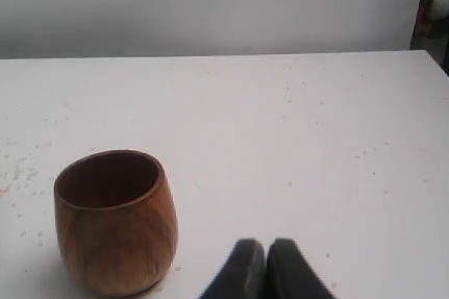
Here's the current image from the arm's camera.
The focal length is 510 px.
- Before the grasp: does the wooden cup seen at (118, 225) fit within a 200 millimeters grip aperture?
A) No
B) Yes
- B
